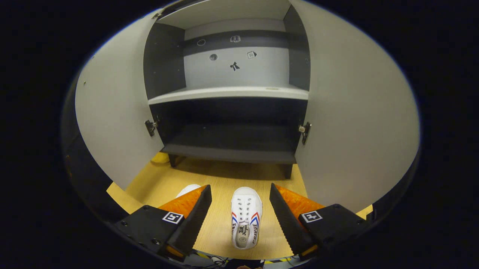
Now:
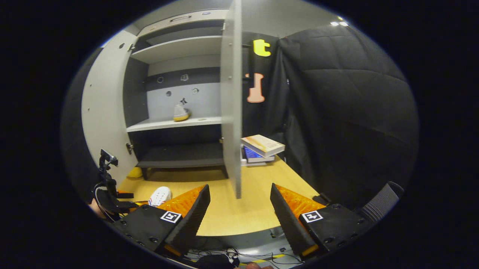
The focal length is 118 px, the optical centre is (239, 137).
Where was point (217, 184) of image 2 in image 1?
hidden
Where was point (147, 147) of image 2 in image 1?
[179, 124]
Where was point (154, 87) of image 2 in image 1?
[193, 51]
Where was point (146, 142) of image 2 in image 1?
[179, 117]
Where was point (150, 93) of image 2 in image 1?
[188, 57]
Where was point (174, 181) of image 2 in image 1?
[211, 174]
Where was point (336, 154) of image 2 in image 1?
out of view
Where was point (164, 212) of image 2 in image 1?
on the gripper
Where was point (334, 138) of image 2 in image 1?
out of view
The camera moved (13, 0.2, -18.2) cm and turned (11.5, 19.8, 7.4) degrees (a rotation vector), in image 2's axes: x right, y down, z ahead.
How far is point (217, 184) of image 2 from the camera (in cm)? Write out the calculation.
In image 1: hidden, so can't triangulate
Depth by eye ~ 51.2 cm
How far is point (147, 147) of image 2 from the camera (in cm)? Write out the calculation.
In image 1: (179, 124)
Lens distortion: too large to triangulate
Depth by eye ~ 54.9 cm
